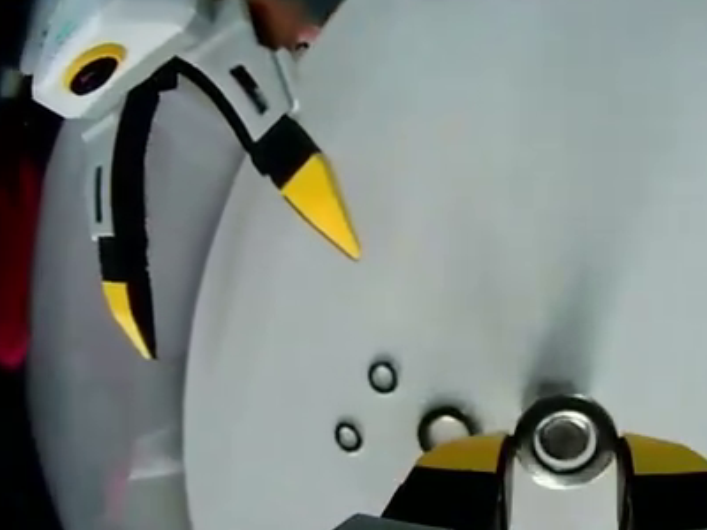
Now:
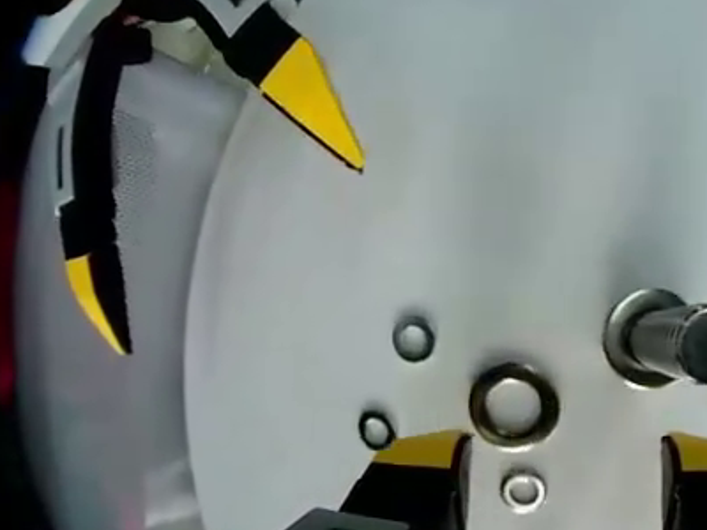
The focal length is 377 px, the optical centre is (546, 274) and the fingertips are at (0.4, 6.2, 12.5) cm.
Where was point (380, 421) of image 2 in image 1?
[352, 431]
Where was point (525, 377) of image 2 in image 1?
[461, 418]
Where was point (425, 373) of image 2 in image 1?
[388, 402]
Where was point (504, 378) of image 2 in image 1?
[445, 416]
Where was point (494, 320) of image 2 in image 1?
[445, 369]
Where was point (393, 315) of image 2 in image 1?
[368, 356]
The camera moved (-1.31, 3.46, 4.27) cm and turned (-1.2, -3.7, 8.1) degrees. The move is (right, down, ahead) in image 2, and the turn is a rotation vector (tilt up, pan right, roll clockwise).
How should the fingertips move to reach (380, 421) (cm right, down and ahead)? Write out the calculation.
In image 1: (352, 431)
Lens distortion: too large to triangulate
Depth: about 13.8 cm
Right of the camera: about -6.9 cm
Down from the camera: about 6.1 cm
From the fingertips = (right, down, depth) - fingertips = (-6.9, 6.1, 13.8) - (0.4, 6.2, 12.5) = (-7.3, -0.1, 1.3) cm
Between the fingers? no
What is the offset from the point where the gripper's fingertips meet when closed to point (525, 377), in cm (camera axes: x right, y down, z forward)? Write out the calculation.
In image 1: (461, 418)
Lens distortion: too large to triangulate
Depth: about 13.9 cm
Right of the camera = (x - centre x) * depth / focal length = (525 - 546) * 13.9 / 377 = -0.8 cm
Down from the camera = (y - centre y) * depth / focal length = (377 - 274) * 13.9 / 377 = 3.8 cm
From the fingertips = (right, down, depth) - fingertips = (-0.8, 3.8, 13.9) - (0.4, 6.2, 12.5) = (-1.2, -2.4, 1.4) cm
Between the fingers? no
